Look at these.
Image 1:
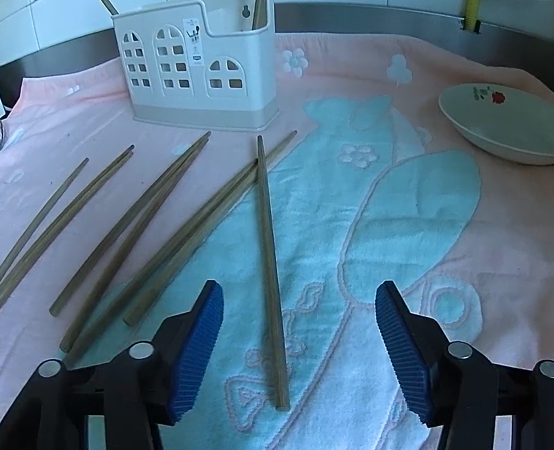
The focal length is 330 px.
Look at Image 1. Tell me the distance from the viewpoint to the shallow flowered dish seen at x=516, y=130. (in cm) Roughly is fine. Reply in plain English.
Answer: I'd estimate 30 cm.
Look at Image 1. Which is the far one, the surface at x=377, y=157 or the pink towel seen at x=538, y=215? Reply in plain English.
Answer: The surface at x=377, y=157, I'd say.
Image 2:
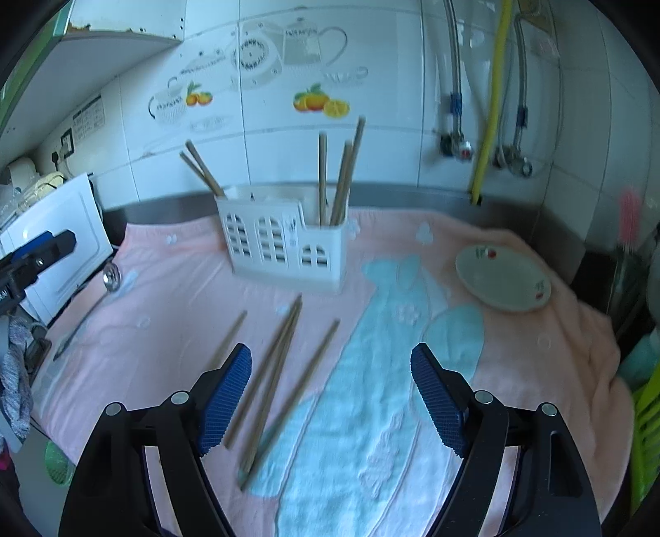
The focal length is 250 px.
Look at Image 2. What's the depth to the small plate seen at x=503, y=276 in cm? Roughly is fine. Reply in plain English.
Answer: Roughly 38 cm from the viewpoint.
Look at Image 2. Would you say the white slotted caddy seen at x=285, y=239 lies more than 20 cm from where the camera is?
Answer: Yes
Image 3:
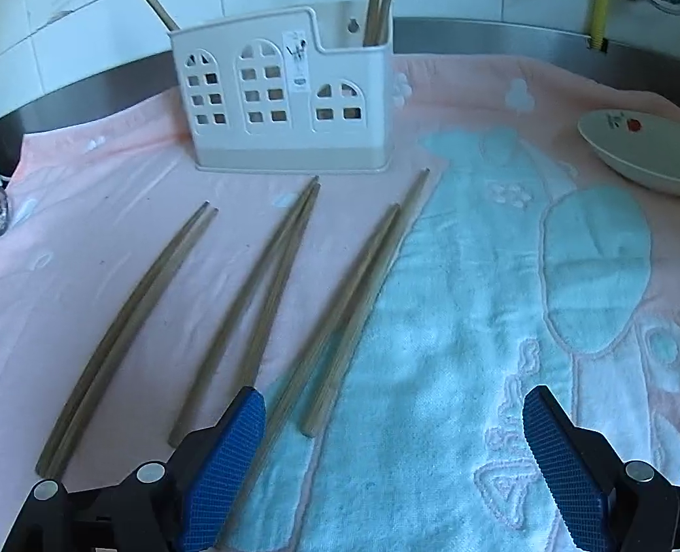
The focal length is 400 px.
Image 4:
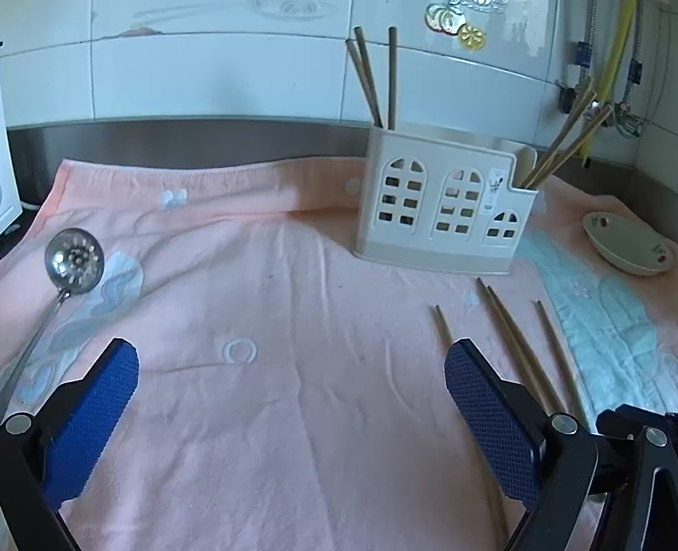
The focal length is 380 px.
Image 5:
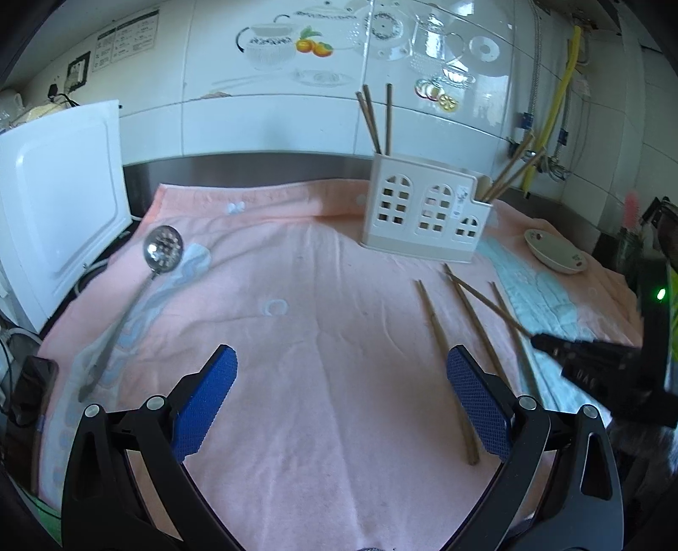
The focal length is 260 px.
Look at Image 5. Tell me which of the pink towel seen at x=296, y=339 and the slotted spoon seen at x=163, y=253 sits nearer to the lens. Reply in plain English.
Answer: The pink towel, it seems.
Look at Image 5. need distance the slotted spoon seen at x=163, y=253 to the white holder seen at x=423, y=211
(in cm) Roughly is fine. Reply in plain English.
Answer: Roughly 36 cm.
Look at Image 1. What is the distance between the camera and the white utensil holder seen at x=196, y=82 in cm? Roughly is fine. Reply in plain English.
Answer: It's roughly 31 cm from the lens.
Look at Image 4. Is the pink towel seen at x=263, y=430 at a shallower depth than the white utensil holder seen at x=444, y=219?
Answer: Yes
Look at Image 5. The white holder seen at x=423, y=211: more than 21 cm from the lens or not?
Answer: Yes
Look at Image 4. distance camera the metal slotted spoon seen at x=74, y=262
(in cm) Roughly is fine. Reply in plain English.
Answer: About 29 cm.
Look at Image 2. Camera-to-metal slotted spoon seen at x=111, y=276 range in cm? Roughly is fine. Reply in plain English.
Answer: Roughly 39 cm from the viewpoint.
